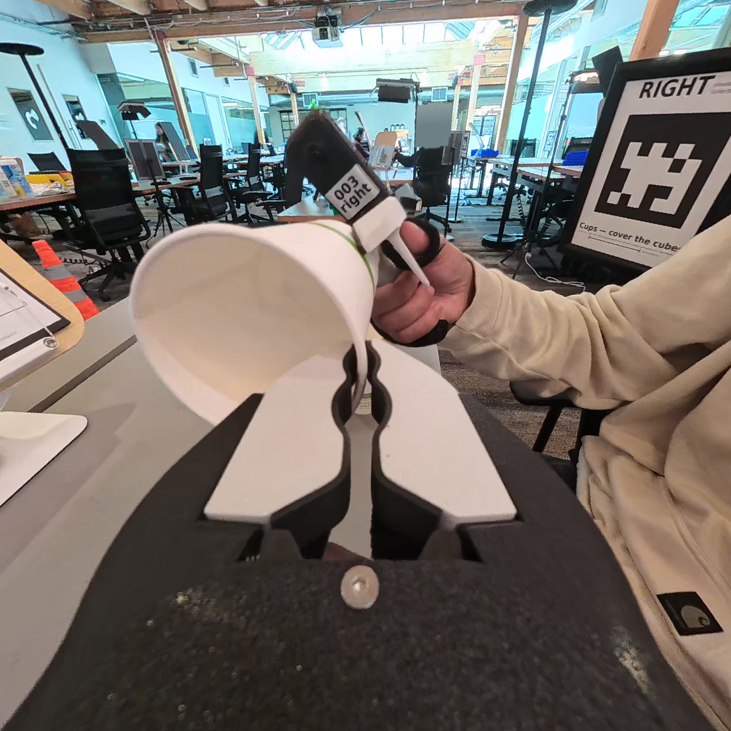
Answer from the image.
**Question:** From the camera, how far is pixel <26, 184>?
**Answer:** 2021 millimeters.

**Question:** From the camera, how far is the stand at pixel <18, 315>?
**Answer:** 354 millimeters.

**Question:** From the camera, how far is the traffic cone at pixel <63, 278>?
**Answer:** 1505 millimeters.

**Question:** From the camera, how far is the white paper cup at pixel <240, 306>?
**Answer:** 136 millimeters.

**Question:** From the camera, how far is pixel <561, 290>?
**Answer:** 2599 millimeters.

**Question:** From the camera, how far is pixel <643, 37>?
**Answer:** 2819 millimeters.

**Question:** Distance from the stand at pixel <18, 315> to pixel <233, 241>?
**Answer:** 420 millimeters.

